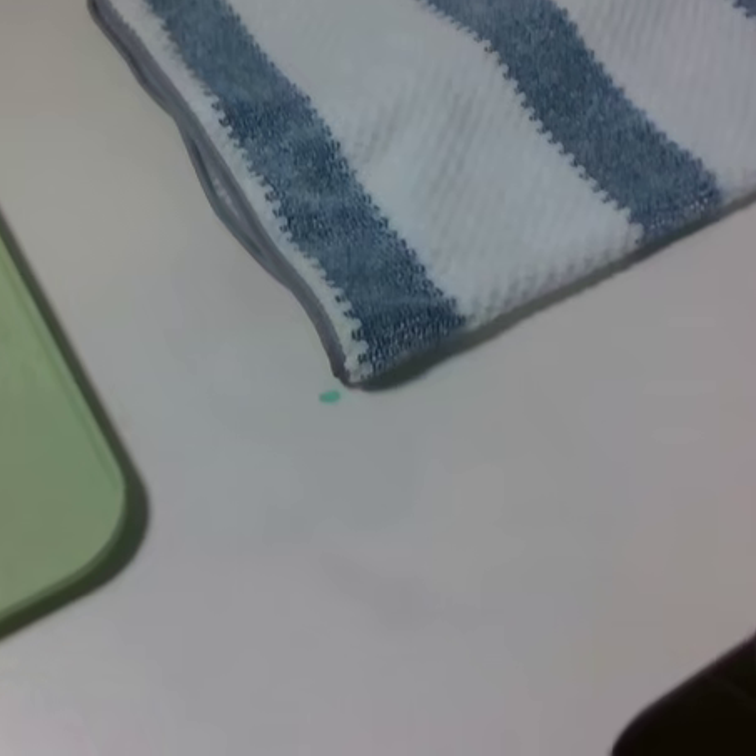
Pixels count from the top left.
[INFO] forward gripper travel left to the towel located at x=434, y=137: 371 mm
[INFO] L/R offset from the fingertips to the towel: 61 mm right
